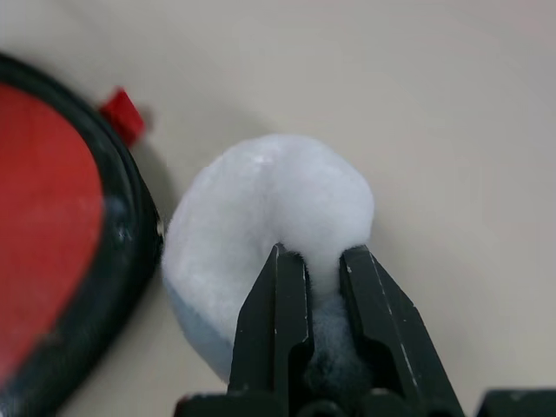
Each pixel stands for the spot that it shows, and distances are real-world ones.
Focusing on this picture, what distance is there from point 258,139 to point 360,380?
8.5 centimetres

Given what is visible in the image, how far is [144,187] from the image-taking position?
0.165 meters

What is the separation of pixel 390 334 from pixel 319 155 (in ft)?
0.174

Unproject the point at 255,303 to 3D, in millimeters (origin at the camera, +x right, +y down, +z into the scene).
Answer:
(-4, 20, 71)

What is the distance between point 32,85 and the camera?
17.0 centimetres

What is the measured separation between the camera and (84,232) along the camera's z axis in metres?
0.150

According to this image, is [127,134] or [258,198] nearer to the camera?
[258,198]

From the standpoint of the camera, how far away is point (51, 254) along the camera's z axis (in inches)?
5.75

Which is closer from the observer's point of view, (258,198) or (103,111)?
(258,198)

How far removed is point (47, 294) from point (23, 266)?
17 mm

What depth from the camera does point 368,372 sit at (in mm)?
64

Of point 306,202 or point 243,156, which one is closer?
point 306,202

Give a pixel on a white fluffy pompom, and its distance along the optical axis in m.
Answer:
(261, 209), 0.103 m

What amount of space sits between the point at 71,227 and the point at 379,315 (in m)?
0.139

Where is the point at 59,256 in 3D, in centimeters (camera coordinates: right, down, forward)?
(-9.2, 2.1, 14.6)

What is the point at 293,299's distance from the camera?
0.228 feet

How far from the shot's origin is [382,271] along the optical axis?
0.077 metres

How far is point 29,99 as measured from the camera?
0.168 metres
